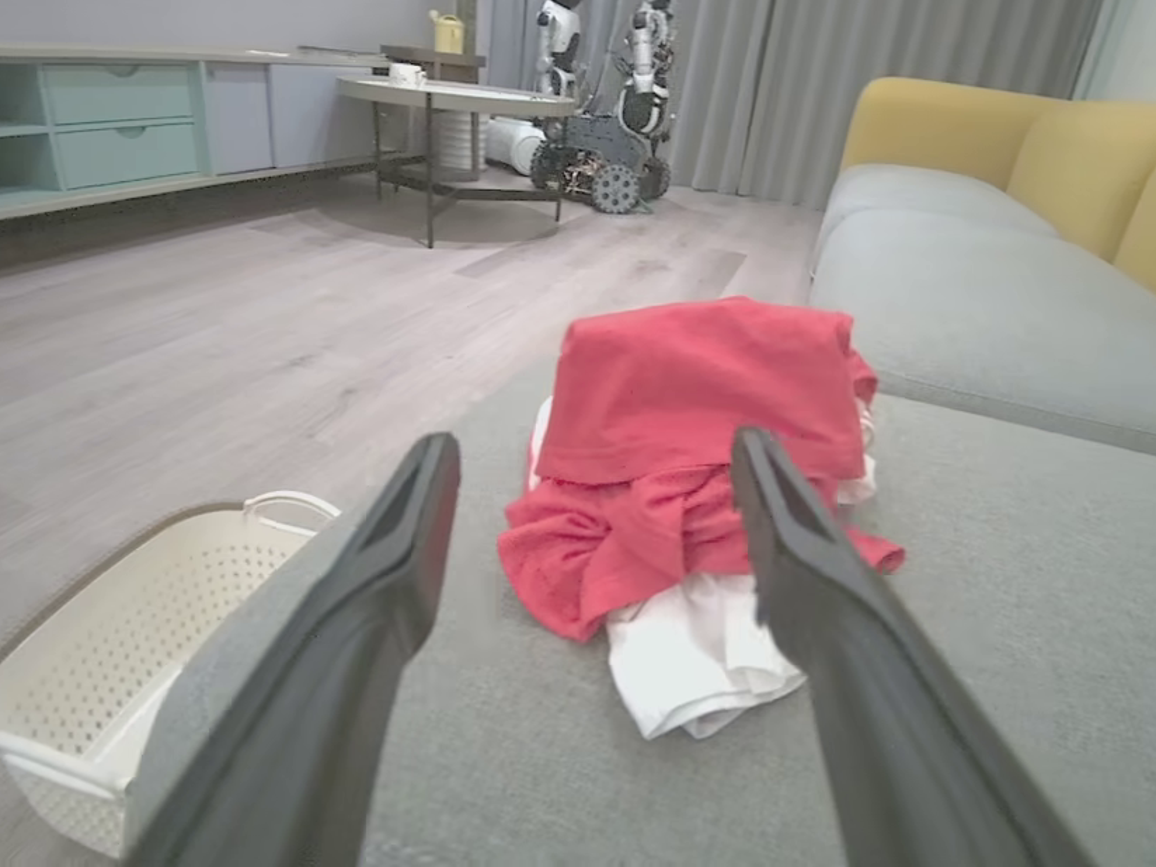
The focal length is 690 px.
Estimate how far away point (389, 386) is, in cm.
128.4
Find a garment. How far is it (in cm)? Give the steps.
Pixel: (686, 371)
Edges: (623, 313), (730, 574)
Size in pixels = √((730 - 623)² + (574 - 313)²) = 282 px
True size ≈ 12.4 cm
Distance from the camera = focal length · true size / size in pixels = 690 · 12.4 / 282 = 30.3 cm
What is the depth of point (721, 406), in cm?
31.1
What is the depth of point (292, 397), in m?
1.215
